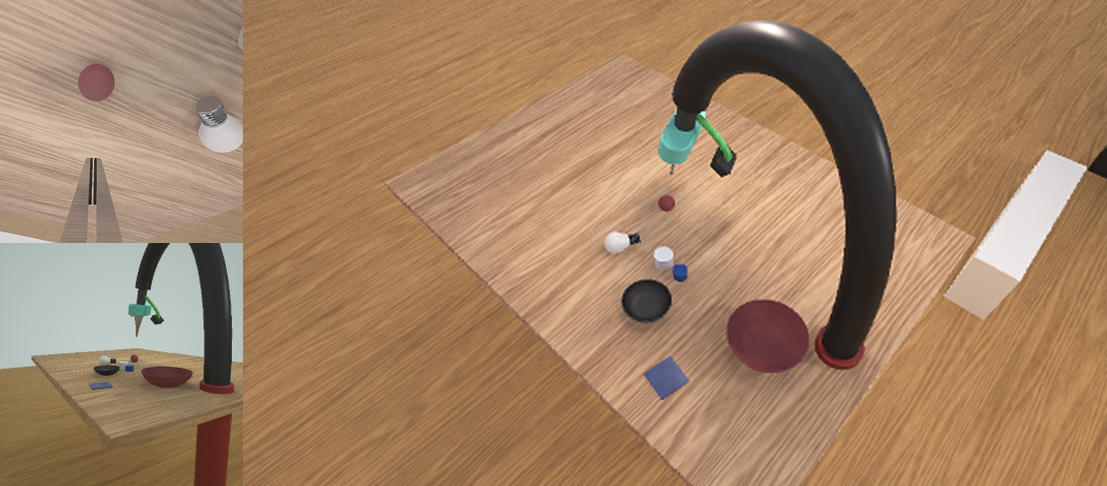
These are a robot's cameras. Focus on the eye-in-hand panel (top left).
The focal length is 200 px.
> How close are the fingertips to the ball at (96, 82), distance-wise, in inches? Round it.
4 in
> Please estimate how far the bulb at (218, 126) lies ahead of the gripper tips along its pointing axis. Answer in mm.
92 mm
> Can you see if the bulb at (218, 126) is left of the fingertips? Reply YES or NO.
NO
